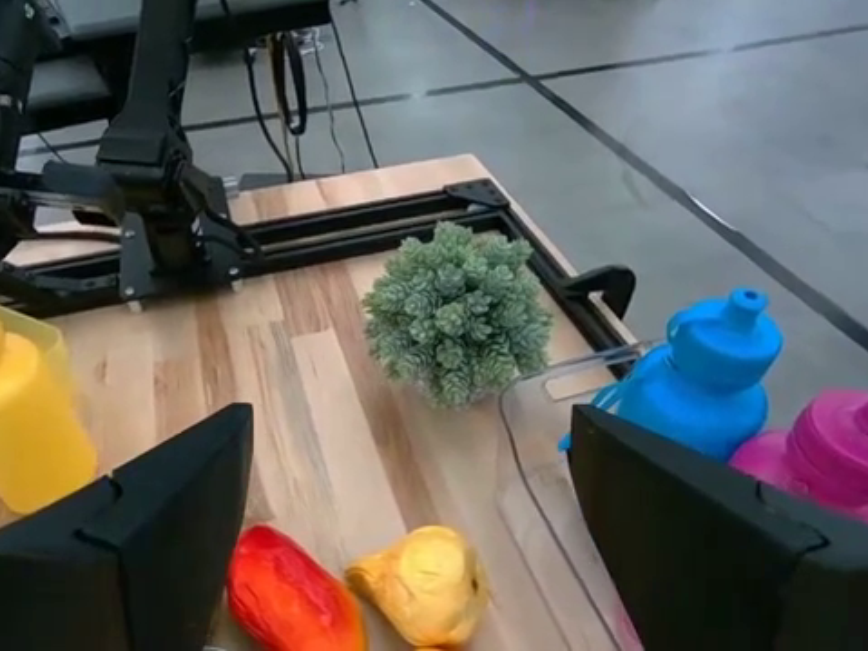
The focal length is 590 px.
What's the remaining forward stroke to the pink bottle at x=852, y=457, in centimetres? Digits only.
12.3

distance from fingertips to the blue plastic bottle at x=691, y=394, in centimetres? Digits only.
28.1

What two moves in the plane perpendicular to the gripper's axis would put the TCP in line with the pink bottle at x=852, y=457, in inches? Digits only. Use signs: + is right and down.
(+8.1, +3.4)

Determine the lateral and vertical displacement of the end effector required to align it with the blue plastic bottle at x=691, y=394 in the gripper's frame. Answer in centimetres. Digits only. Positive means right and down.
(+17.7, +9.4)

